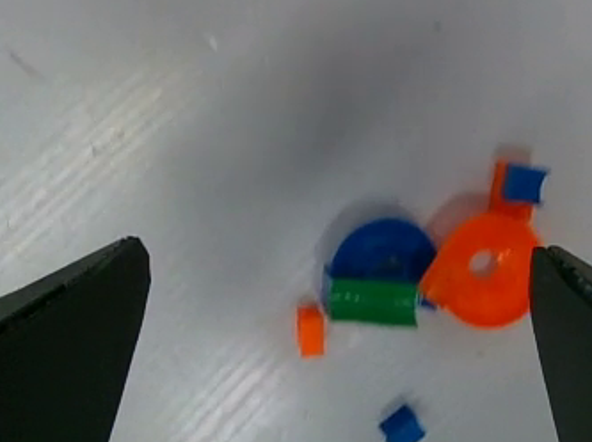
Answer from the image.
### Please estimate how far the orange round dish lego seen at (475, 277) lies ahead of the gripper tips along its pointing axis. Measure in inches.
2.7

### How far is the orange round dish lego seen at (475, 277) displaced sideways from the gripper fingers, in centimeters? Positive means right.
5.1

